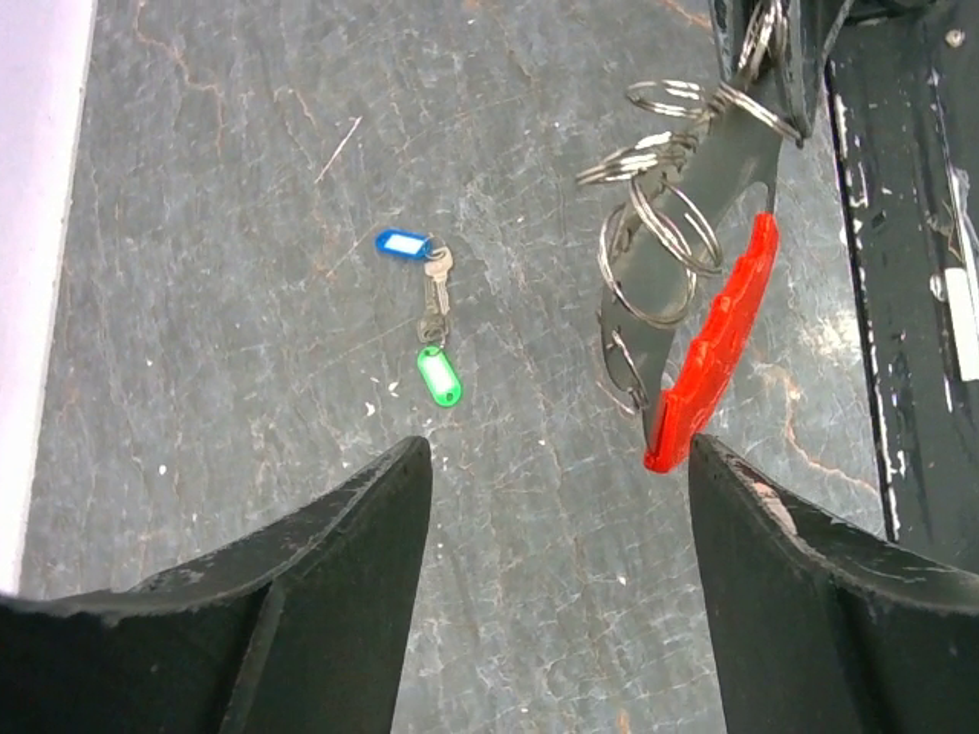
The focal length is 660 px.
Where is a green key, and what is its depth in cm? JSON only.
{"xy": [435, 367], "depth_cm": 49.1}
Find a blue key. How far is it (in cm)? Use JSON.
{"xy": [400, 243], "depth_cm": 52.1}
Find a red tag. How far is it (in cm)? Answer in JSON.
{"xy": [687, 401], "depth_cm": 16.7}
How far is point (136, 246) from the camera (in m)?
0.613
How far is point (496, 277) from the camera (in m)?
0.496
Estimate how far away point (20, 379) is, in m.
0.613
